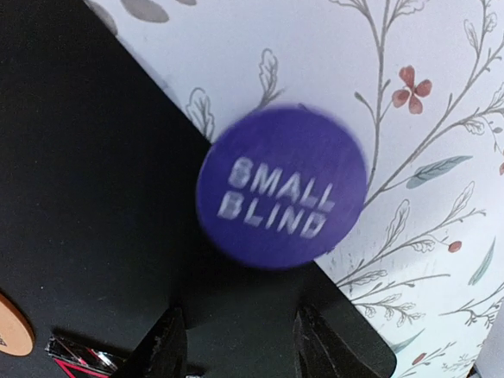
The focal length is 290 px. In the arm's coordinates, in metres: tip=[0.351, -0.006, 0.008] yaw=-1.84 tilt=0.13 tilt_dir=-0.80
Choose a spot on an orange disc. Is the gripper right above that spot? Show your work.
Orange disc: at (7, 318)
Spot straight below the gripper: (240, 319)
Error right in the picture: about -0.099 m
Error up in the picture: about -0.006 m
Picture right, in the arm's axes = (cos(yaw), sin(yaw)) = (cos(-1.84), sin(-1.84)) = (-0.266, -0.964)
Picture up, in the arm's axes = (-sin(yaw), cos(yaw)) = (0.964, -0.266)
Move = error right * picture right + error up * picture up = -0.099 * (-0.266, -0.964) + (-0.006) * (0.964, -0.266) = (0.021, 0.097) m
New position = tip + move = (0.351, -0.006) + (0.021, 0.097) = (0.372, 0.091) m
Distance to move = sqrt(0.021^2 + 0.097^2) = 0.099 m
Lined up (within 0.02 m)? 0.099 >= 0.02, so no
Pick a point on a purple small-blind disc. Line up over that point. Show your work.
Purple small-blind disc: at (281, 187)
Spot straight below the gripper: (240, 319)
Error right in the picture: about 0.011 m
Error up in the picture: about 0.052 m
Picture right, in the arm's axes = (cos(yaw), sin(yaw)) = (cos(-1.84), sin(-1.84)) = (-0.266, -0.964)
Picture up, in the arm's axes = (-sin(yaw), cos(yaw)) = (0.964, -0.266)
Move = error right * picture right + error up * picture up = 0.011 * (-0.266, -0.964) + 0.052 * (0.964, -0.266) = (0.047, -0.024) m
New position = tip + move = (0.351, -0.006) + (0.047, -0.024) = (0.398, -0.030) m
Distance to move = sqrt(0.047^2 + (-0.024)^2) = 0.053 m
Lined up before the move (within 0.02 m)? 0.053 >= 0.02, so no
